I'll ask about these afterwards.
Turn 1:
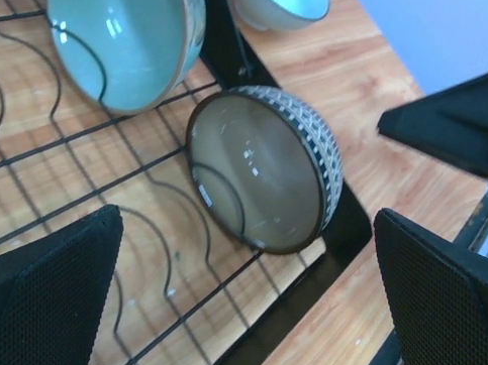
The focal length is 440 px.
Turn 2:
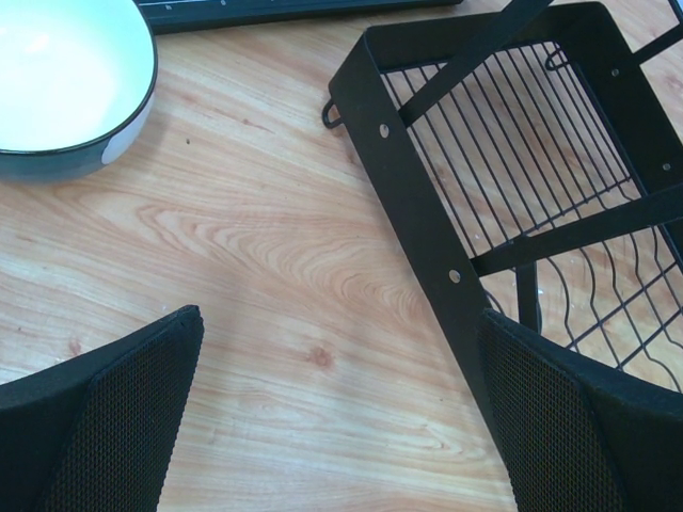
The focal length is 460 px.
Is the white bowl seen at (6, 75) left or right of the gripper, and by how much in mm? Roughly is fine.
Left by 164 mm.
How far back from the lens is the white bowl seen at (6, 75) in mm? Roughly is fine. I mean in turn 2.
222 mm.
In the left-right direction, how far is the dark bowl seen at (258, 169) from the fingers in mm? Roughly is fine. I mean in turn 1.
Right by 6 mm.
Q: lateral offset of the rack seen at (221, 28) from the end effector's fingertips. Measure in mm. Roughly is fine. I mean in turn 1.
Left by 23 mm.
